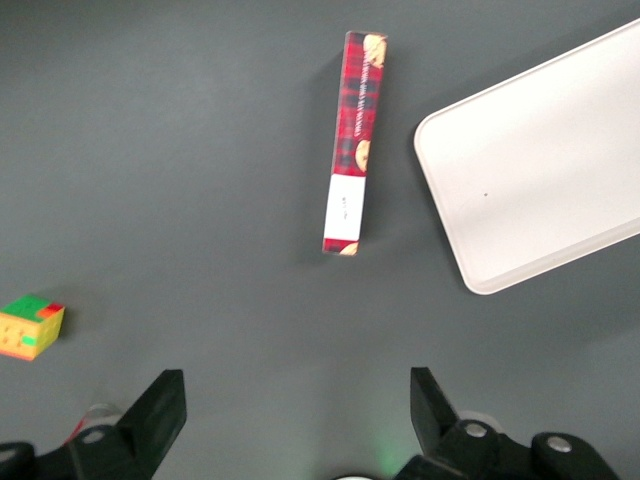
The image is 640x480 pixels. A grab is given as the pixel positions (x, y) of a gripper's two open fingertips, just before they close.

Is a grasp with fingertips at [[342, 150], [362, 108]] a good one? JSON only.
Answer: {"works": false, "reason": "too_narrow"}

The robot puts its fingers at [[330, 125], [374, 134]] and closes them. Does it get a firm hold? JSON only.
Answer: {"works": true}

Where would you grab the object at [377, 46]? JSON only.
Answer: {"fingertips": [[324, 147], [375, 153]]}

